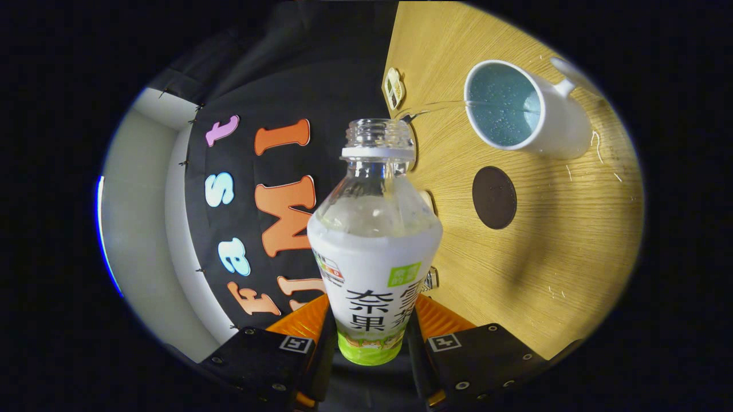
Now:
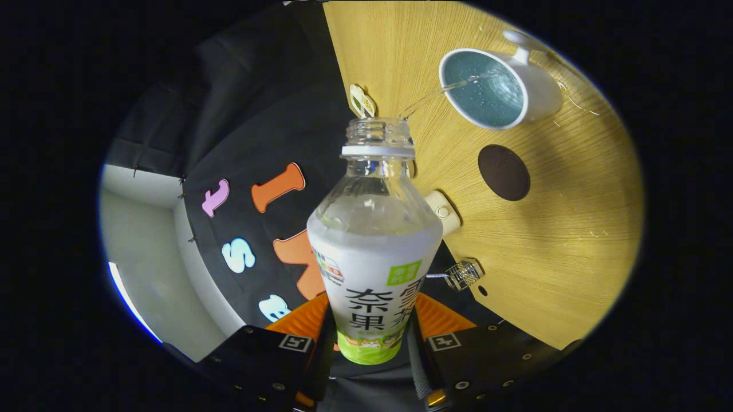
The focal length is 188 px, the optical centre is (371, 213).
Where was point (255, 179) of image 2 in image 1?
[265, 124]
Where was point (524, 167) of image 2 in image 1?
[515, 200]
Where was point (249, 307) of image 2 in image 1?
[209, 246]
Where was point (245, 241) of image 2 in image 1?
[231, 178]
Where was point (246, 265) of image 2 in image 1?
[222, 201]
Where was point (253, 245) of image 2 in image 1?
[236, 183]
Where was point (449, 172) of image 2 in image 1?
[444, 179]
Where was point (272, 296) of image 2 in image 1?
[234, 240]
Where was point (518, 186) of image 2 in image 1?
[501, 216]
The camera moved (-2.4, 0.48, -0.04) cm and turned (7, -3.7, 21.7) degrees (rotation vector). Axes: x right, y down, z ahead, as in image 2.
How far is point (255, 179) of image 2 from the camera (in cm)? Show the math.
In image 1: (265, 124)
Lens distortion: too large to triangulate
Depth ~ 74.0 cm
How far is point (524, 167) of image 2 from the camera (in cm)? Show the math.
In image 1: (515, 200)
Lens distortion: too large to triangulate
Depth ~ 17.2 cm
